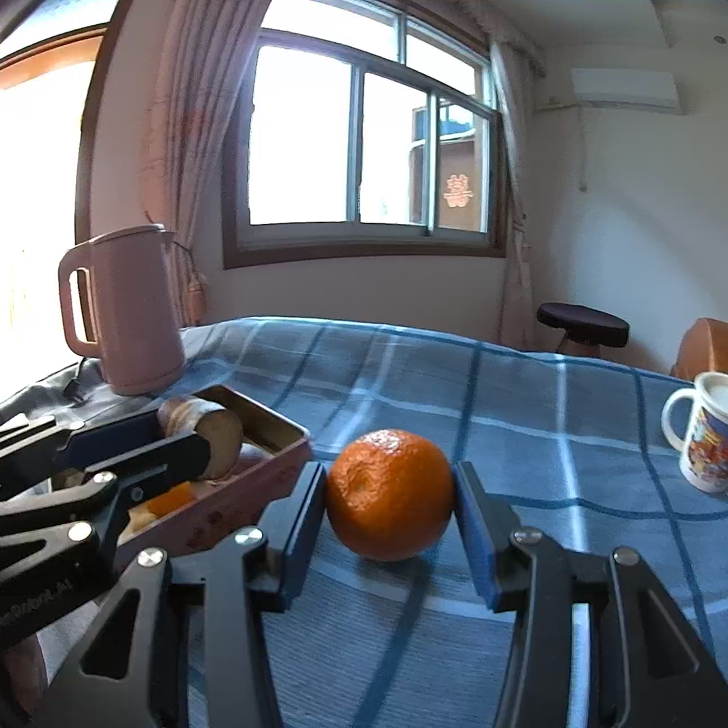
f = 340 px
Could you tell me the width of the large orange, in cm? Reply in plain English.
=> The large orange is roughly 4.2 centimetres across.
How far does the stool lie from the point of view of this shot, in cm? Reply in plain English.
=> In camera coordinates, the stool has a depth of 172.5 centimetres.
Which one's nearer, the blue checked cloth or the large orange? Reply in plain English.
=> Between the large orange and the blue checked cloth, the nearer to the camera turns out to be the large orange.
